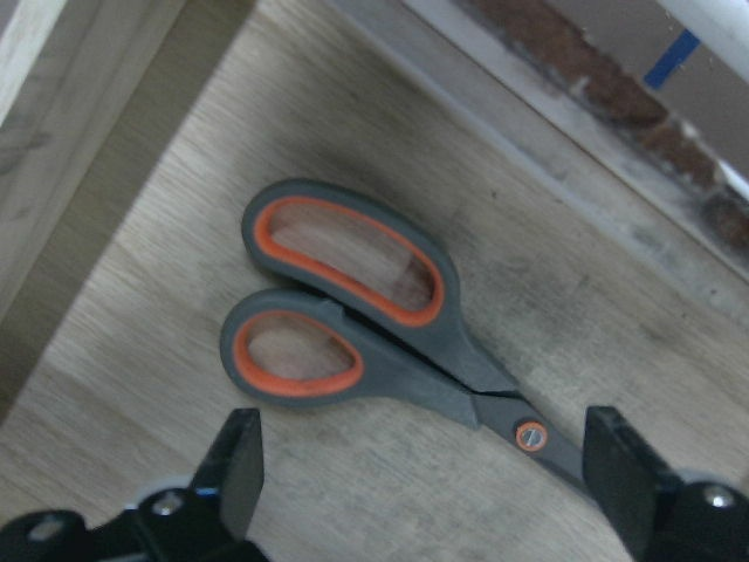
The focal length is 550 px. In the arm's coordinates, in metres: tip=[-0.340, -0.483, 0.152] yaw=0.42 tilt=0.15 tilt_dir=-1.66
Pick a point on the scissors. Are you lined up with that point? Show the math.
Scissors: pixel (398, 353)
Going straight down, the gripper lands at: (424, 373)
Gap right in the picture: about -0.008 m
Gap up in the picture: about 0.007 m
Picture right, in the arm's axes = (cos(yaw), sin(yaw)) = (cos(0.42), sin(0.42)) = (0.913, 0.408)
Picture up, in the arm's axes = (-sin(yaw), cos(yaw)) = (-0.408, 0.913)
Move = gap right * picture right + gap up * picture up = -0.008 * (0.913, 0.408) + 0.007 * (-0.408, 0.913) = (-0.010, 0.003) m
New position = tip + move = (-0.340, -0.483) + (-0.010, 0.003) = (-0.350, -0.480) m
Length of the move = sqrt((-0.010)^2 + 0.003^2) = 0.010 m
Lined up (within 0.02 m)? 0.010 < 0.02, so yes
